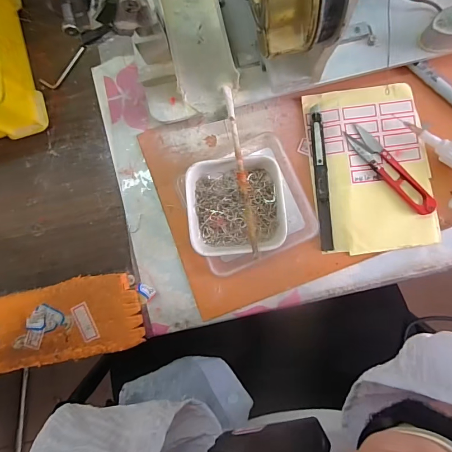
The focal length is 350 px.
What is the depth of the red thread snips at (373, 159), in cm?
31.5
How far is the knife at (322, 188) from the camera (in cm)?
31.8
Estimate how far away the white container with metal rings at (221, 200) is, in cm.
30.5
